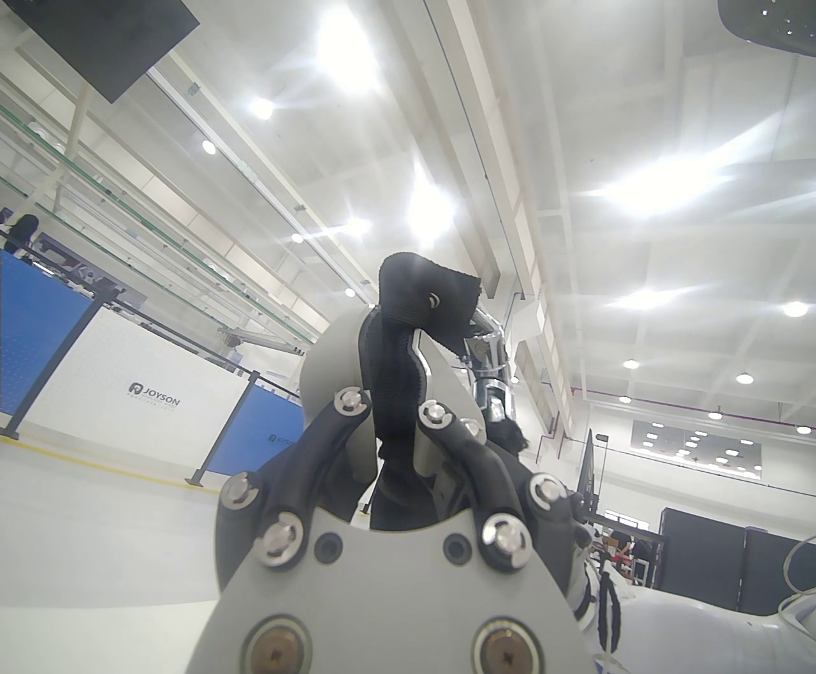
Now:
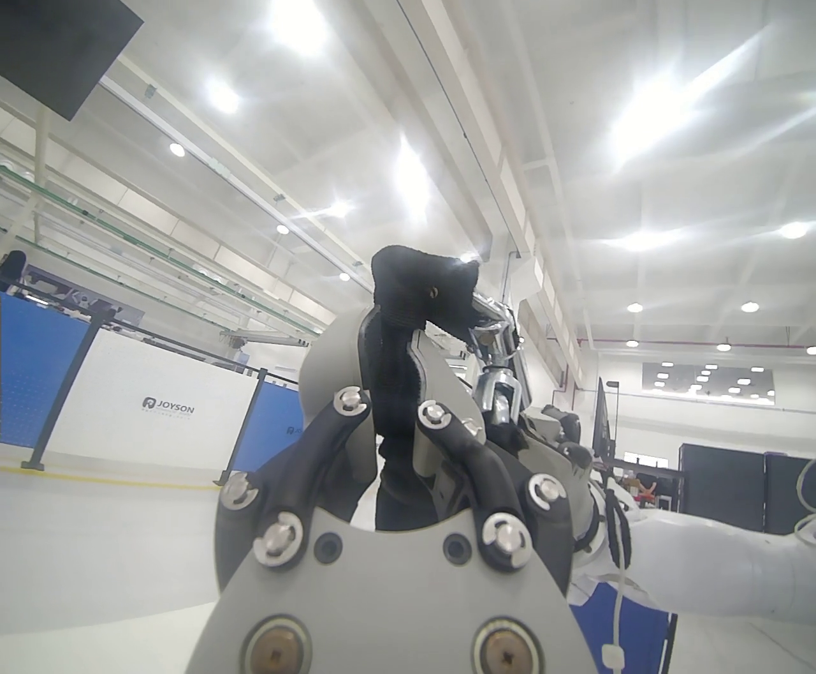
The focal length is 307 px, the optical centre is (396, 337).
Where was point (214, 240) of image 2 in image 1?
[229, 238]
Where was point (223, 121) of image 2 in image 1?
[257, 128]
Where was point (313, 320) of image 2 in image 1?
[313, 330]
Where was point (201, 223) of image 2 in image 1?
[219, 220]
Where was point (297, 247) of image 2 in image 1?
[308, 257]
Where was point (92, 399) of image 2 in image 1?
[79, 376]
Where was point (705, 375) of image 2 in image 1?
[694, 441]
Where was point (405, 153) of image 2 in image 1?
[426, 183]
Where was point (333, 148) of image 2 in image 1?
[359, 169]
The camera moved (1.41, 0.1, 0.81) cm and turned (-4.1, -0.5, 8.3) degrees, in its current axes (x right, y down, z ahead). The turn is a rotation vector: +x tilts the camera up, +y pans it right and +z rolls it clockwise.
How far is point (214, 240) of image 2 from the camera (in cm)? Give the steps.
Same point in image 1: (229, 238)
Lens distortion: small
Without the rotation = (229, 238) rotated by (4.1, 0.5, -8.3) degrees = (214, 240)
Disparity in x = 214 - 214 = 0 px, too small to triangulate
Estimated depth ≈ 539.3 cm
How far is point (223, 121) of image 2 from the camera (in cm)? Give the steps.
Same point in image 1: (257, 128)
Lens distortion: too large to triangulate
Estimated depth ≈ 379.3 cm
